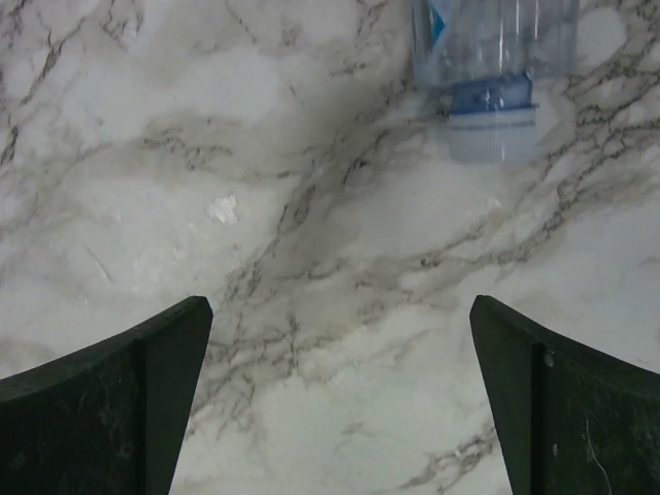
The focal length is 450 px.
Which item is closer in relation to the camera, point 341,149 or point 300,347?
point 341,149

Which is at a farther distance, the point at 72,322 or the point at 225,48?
the point at 72,322

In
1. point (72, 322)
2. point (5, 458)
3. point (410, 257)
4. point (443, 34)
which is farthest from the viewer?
point (72, 322)

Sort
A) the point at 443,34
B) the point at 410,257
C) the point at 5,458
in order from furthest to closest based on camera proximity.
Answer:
the point at 410,257, the point at 443,34, the point at 5,458

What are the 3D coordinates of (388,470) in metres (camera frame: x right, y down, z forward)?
(0.033, 0.126, 0.249)

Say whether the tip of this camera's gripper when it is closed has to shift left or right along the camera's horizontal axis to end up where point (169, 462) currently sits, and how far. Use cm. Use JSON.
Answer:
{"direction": "left", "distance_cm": 4.5}

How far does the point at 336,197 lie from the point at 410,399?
115 mm

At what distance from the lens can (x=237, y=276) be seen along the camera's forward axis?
0.722 feet

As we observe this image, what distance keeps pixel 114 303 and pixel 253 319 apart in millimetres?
69

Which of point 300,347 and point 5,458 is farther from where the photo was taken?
point 300,347

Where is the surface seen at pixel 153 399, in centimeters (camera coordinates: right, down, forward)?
(-4.3, 3.7, 11.1)

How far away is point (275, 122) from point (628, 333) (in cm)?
20.2

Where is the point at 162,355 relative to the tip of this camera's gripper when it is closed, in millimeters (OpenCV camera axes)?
(-45, 8, -33)

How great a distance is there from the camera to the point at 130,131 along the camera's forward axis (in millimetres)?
203

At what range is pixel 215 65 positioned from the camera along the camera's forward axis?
0.632 ft

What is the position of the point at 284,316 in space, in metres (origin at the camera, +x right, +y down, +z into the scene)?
(-0.023, 0.034, 0.225)

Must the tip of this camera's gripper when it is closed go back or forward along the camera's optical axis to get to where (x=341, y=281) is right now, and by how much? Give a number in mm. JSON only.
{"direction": "forward", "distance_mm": 68}

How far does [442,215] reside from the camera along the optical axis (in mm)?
205

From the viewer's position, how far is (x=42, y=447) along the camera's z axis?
0.07 meters

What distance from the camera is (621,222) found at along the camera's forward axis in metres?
0.20

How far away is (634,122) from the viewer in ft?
0.61

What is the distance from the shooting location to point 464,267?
0.21 metres

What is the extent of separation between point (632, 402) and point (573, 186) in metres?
0.16

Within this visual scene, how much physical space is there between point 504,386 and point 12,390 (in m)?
0.11

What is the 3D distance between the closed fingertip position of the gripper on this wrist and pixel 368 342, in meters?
0.08

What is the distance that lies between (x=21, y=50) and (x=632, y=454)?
24.8 cm

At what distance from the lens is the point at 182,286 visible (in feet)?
0.73
